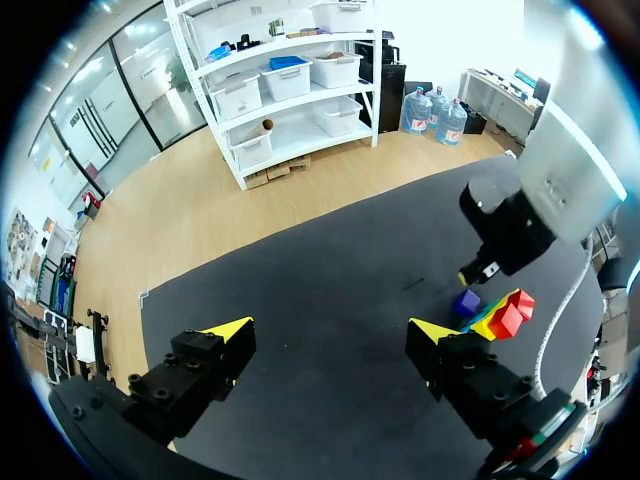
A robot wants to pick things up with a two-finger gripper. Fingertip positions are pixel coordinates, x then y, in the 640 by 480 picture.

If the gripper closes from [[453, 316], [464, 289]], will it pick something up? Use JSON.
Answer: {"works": true}

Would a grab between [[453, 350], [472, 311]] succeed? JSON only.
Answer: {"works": false, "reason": "finger_hits_object"}

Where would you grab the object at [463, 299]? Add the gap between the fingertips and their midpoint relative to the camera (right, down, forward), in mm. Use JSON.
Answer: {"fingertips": [[453, 324], [471, 288]], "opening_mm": 73, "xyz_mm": [214, 98, 280]}

